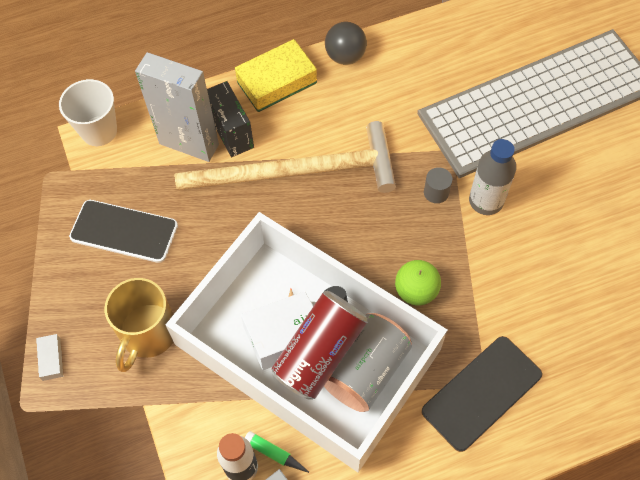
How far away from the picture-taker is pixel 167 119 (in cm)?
123.6

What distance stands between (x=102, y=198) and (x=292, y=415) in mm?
454

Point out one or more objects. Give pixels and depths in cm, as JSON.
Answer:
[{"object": "cup", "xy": [88, 108], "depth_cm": 131.8}, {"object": "can", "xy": [319, 345], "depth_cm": 102.7}]

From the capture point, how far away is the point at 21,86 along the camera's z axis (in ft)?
7.579

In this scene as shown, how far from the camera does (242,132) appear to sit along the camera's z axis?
126.0cm

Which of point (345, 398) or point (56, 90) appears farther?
point (56, 90)

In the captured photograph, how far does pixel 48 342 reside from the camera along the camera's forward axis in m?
1.157

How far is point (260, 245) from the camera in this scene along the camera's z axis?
122.5 cm

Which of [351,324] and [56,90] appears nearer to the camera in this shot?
[351,324]

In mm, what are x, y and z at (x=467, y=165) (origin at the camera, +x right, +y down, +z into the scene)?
(219, -110, 1275)

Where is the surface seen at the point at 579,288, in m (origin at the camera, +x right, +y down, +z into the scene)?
(0.362, 0.068, 1.199)

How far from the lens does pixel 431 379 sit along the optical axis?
1143mm

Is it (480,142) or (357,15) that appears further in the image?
(357,15)

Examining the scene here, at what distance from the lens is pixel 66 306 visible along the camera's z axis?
119.8 centimetres

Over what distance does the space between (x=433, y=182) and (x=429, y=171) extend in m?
0.019

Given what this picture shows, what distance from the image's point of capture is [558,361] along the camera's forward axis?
1.152 meters

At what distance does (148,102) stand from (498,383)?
0.617 metres

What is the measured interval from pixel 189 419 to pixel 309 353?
210 millimetres
